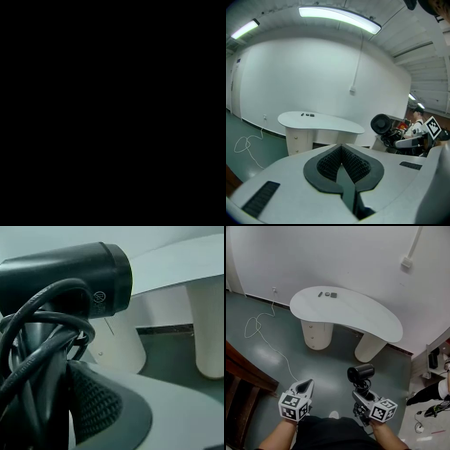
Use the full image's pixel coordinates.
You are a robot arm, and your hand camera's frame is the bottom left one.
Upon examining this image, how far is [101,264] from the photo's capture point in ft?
0.349

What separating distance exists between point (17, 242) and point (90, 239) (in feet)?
3.228

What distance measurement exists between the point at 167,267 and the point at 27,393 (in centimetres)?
79.9

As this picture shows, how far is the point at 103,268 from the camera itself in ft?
0.351

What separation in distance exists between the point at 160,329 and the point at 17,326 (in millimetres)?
1470

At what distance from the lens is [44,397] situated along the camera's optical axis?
83 mm

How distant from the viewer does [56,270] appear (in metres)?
0.096

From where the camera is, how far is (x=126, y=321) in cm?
102.2

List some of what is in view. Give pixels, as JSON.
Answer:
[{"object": "black cord", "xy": [39, 338]}]

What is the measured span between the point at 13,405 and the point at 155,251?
1129mm

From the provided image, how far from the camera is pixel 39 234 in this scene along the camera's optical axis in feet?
3.465

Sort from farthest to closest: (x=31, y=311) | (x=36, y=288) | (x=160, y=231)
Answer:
(x=160, y=231), (x=36, y=288), (x=31, y=311)

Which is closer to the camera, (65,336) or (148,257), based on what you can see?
(65,336)

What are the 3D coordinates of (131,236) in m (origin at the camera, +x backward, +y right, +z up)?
(-0.935, 0.202, 0.688)

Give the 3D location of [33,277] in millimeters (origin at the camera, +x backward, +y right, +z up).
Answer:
(-92, -57, 45)

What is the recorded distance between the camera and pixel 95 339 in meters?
0.973

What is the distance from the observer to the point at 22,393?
0.076 meters

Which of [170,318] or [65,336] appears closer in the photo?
[65,336]
